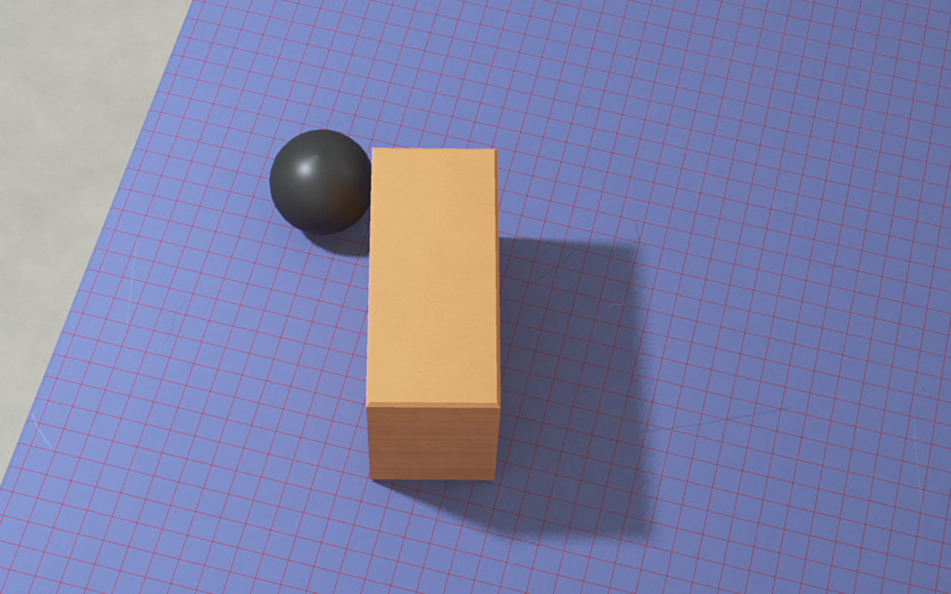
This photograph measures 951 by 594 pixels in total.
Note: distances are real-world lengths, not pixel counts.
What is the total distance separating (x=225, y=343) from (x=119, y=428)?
0.06 meters

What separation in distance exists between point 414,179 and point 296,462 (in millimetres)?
123

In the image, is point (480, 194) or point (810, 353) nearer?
point (480, 194)

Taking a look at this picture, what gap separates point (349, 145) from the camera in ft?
2.70

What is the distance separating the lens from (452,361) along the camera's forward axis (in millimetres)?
742

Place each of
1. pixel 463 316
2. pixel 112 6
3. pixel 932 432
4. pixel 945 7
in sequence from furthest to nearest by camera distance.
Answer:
pixel 112 6
pixel 945 7
pixel 932 432
pixel 463 316

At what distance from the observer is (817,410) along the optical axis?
0.81m

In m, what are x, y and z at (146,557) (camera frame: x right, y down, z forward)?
(-0.128, 0.101, 0.776)

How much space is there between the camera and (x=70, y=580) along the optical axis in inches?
30.37

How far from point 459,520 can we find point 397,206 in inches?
4.97

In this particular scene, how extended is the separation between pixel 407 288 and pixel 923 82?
0.28 meters

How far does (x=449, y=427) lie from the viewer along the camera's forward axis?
75.0 cm

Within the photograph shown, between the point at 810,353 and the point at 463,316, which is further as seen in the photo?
the point at 810,353

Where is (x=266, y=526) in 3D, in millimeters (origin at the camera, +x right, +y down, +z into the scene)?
(-82, 90, 784)

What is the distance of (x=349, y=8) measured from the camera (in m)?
0.90

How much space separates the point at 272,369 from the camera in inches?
32.14

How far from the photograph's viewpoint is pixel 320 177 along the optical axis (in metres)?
0.81
